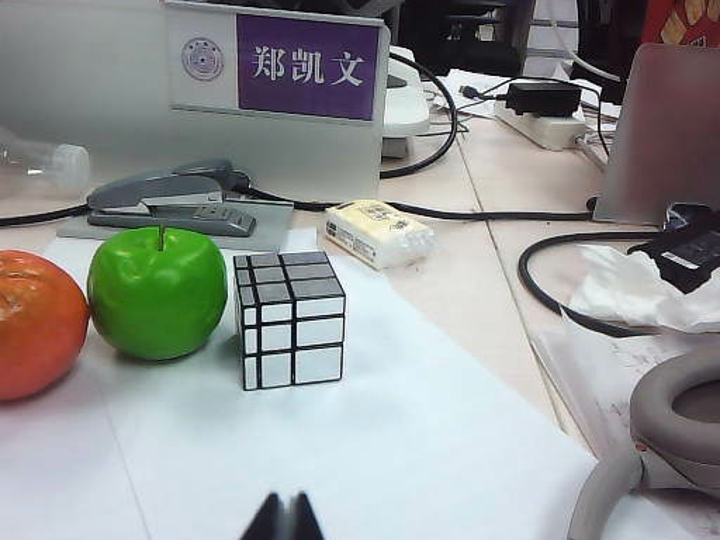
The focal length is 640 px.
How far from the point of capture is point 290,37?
53.3 cm

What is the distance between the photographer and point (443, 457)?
0.332m

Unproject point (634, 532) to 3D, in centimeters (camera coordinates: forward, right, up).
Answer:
(29.6, 12.4, -11.8)

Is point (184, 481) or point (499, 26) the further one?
point (499, 26)

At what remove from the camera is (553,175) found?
732 mm

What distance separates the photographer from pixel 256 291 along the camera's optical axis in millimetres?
349

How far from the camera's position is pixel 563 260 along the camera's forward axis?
0.541 m

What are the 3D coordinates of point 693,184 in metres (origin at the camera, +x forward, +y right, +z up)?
(0.602, 0.310, 0.079)

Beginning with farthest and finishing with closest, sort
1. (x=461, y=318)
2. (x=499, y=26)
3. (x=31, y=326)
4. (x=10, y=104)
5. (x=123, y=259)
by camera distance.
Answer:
(x=499, y=26) → (x=10, y=104) → (x=461, y=318) → (x=123, y=259) → (x=31, y=326)

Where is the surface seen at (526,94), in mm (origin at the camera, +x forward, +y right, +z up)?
(804, 209, 220)

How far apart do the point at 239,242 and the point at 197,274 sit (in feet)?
0.524

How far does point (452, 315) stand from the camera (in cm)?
45.1

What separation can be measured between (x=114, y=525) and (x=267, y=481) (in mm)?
70

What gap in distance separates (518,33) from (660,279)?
3617 mm

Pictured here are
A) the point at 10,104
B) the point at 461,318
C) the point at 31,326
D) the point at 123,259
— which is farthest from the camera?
the point at 10,104

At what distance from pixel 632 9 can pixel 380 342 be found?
544 mm

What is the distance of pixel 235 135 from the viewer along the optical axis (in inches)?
22.84

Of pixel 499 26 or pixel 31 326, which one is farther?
pixel 499 26

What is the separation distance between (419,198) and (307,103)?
0.152 metres

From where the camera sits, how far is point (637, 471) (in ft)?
0.990

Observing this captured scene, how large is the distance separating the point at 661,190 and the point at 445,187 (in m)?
0.204

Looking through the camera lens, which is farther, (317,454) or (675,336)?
(675,336)

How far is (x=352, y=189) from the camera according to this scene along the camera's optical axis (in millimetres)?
604
